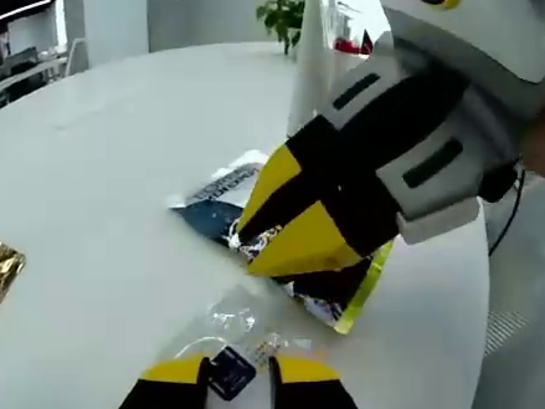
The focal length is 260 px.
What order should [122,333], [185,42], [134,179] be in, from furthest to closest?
[185,42] → [134,179] → [122,333]

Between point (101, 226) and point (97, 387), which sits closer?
point (97, 387)

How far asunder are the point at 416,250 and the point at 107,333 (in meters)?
0.234

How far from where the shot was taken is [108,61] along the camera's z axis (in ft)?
6.682

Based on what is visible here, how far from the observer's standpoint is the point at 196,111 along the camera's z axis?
353mm

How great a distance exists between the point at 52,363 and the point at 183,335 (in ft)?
0.270

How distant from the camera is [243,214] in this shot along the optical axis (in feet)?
0.412

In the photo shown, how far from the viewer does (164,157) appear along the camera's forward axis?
24.9 cm

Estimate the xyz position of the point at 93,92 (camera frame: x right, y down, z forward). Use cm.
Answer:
(-37.8, -26.6, 44.6)

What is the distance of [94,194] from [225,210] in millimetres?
121

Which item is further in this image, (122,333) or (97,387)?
(122,333)

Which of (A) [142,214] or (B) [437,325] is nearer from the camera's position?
(B) [437,325]

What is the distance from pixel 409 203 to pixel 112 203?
0.208m

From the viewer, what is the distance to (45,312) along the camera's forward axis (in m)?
0.106

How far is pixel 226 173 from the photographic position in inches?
9.19

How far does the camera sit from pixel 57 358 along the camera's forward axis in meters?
0.089

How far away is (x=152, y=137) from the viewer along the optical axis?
0.280m

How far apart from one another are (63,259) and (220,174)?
0.491ft

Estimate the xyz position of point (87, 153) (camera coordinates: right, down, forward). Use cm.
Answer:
(-20.9, -6.6, 24.5)

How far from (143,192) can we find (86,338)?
0.132 m

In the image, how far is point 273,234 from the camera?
0.588ft

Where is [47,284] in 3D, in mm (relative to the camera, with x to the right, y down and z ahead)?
(-149, 49, 121)

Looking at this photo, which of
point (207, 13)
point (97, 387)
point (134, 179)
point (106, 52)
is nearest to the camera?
point (97, 387)
